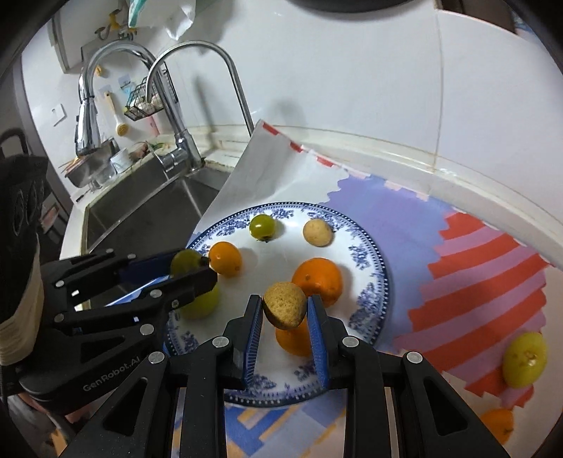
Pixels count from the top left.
Q1. When you look at this picture and think about how far things are from the camera, which would you say is nearer, the spot at pixel [383, 258] or the spot at pixel [279, 343]?
A1. The spot at pixel [279, 343].

Q2. Does the spot at pixel [297, 109] lie farther from the camera than the spot at pixel [132, 379]? Write 1 for yes and 0 for no.
A2. 1

Q3. depth from camera for the spot at pixel [240, 336]
A3. 8.0 cm.

Q4. How do the spot at pixel [307, 373] and the spot at pixel [400, 271] compare, which is closer to the camera?
A4. The spot at pixel [307, 373].

